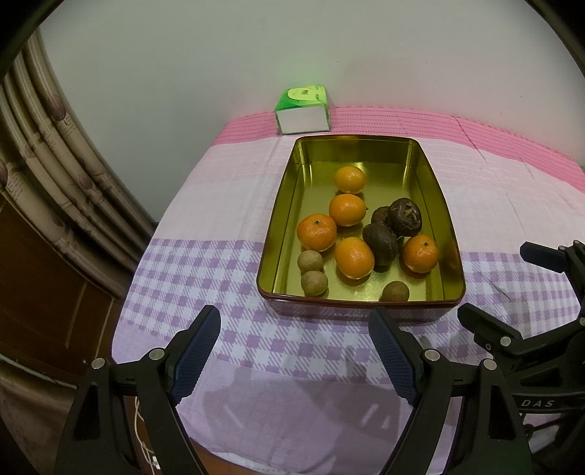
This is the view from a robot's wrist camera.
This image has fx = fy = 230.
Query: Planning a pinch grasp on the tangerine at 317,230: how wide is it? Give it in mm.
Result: 40 millimeters.
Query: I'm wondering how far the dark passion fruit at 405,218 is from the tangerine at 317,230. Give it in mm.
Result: 86 millimeters.
